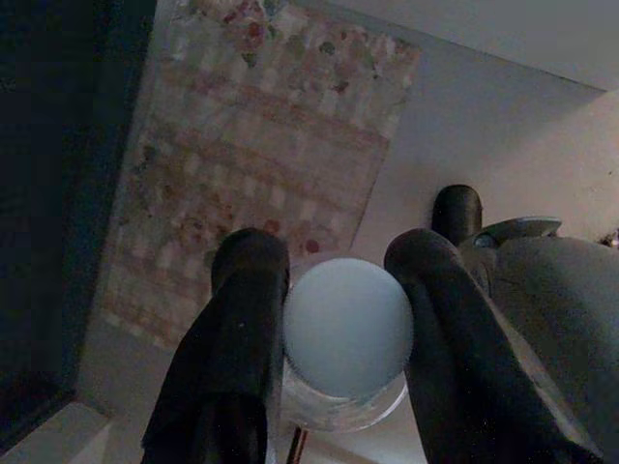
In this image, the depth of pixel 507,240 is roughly 304 millimeters.
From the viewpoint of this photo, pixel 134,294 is 728 millimeters away.
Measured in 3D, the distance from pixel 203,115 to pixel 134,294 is 359 millimeters.
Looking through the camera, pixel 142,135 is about 661 millimeters away.
